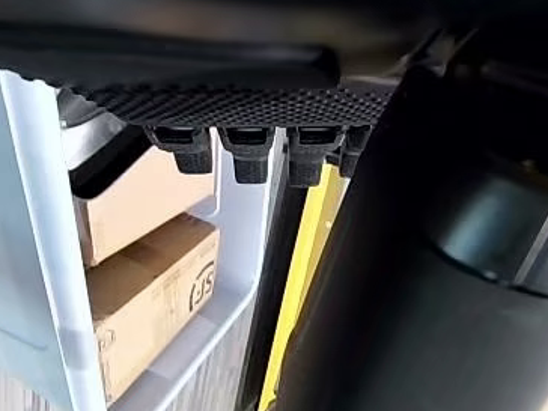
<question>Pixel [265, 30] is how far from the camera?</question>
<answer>~54 millimeters</answer>
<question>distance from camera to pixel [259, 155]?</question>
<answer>~146 millimeters</answer>
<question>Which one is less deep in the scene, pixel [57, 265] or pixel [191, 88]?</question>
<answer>pixel [191, 88]</answer>
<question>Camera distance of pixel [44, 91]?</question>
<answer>~258 millimeters</answer>
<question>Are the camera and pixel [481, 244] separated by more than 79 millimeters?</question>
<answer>no</answer>
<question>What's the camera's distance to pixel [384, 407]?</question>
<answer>~62 millimeters</answer>
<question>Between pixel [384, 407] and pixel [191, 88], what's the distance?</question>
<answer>~57 millimeters</answer>
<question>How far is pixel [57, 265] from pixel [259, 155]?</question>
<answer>~226 millimeters</answer>
